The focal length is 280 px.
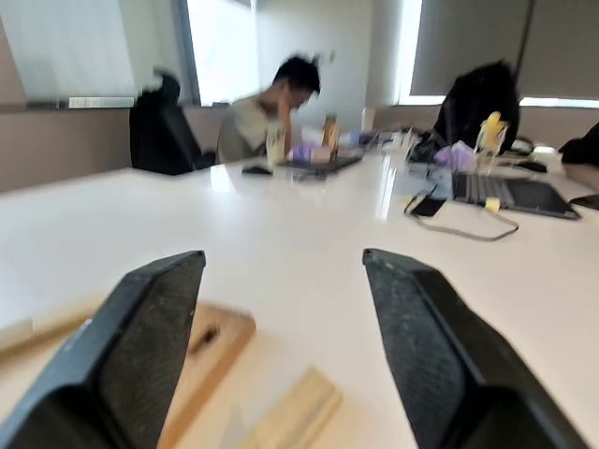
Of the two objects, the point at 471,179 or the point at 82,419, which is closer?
the point at 82,419

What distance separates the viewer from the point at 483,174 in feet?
2.402

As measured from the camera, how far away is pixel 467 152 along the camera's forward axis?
744 mm

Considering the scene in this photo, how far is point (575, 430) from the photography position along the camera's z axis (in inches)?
1.66

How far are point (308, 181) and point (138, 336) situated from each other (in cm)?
60.8

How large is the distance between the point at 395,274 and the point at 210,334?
7.31 inches

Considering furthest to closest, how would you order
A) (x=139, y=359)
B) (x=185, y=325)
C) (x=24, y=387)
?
(x=24, y=387)
(x=185, y=325)
(x=139, y=359)

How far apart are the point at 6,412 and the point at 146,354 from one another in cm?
18.8

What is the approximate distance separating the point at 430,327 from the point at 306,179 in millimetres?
621

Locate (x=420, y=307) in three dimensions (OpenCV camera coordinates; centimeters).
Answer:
(2.8, 1.5, 6.4)

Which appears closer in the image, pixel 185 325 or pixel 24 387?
pixel 185 325

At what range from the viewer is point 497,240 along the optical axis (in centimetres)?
40.5

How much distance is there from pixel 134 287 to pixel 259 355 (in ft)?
0.583

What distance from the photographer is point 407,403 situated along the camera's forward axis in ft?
0.234

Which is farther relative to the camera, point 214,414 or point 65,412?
point 214,414

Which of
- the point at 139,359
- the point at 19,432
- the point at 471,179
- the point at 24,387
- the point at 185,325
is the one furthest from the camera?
the point at 471,179

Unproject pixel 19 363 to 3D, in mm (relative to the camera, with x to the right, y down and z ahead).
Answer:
(-192, 86, 195)

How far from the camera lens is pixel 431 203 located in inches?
20.78

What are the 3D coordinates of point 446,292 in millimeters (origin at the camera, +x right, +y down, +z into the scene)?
(35, 12, 65)

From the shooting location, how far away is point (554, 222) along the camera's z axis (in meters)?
0.464

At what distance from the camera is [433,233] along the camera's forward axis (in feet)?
1.384

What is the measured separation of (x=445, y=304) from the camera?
0.202 ft
